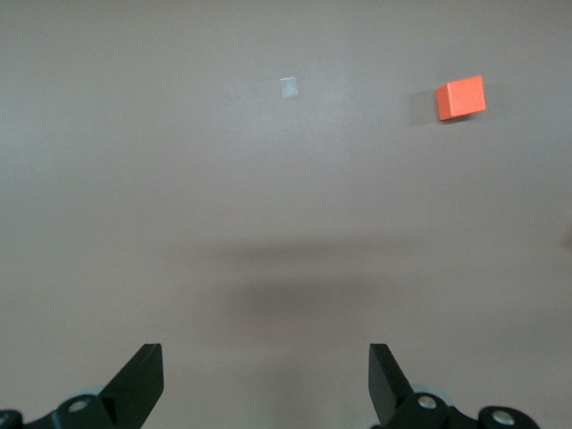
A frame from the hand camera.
please estimate depth for the spot at <493, 270>
[cm]
=> 57.6 cm.
What's the depth of the spot at <108, 265> in this frame? [cm]
=> 61.4 cm.
The spot at <70, 187> closer than 40 cm to the lens? (yes/no)
=> No.
The spot at <437, 60>: more than 80 cm from the lens or not? (yes/no)
=> No.
depth of the spot at <70, 257>
[cm]
=> 61.7 cm.
